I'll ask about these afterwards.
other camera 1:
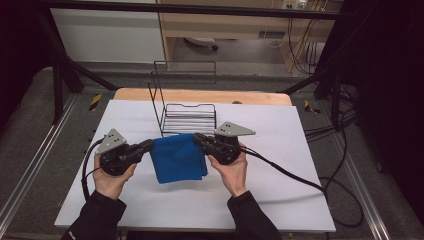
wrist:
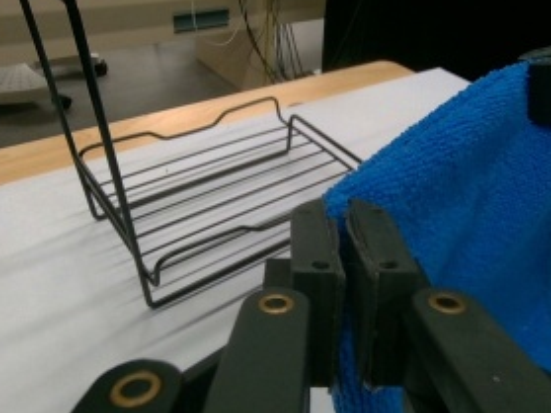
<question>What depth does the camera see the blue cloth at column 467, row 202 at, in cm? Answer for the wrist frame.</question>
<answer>15.2 centimetres</answer>
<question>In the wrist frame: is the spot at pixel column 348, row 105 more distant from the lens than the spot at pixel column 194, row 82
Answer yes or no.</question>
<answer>No</answer>
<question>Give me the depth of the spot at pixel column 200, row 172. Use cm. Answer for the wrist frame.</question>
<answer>41.3 centimetres</answer>
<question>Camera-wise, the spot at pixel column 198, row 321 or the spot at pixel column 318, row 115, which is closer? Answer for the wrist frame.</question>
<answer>The spot at pixel column 198, row 321</answer>
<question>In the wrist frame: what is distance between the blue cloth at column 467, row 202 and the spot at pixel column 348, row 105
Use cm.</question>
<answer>41.6 centimetres</answer>
